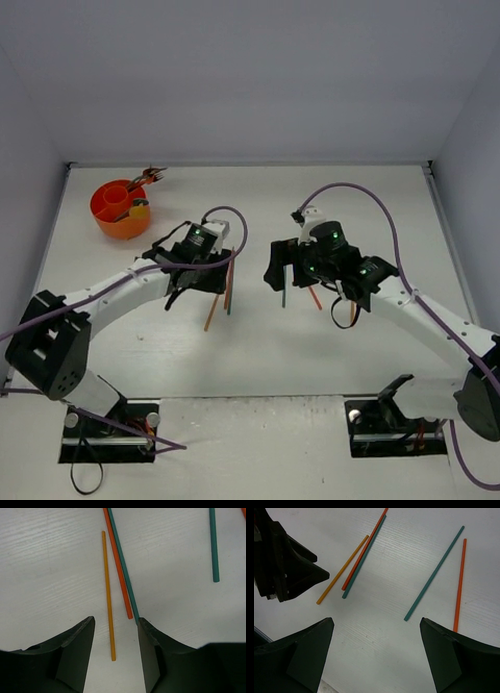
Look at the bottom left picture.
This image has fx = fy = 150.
Would a 20 mm advance of the TCP along its approach vector fall short of the yellow chopstick seen at (108, 596)? Reply YES or NO.
Answer:
YES
The gripper needs to line up with the yellow chopstick seen at (108, 596); what side-to-side move does that take? No need to be exact.
Answer:
left by 13 mm
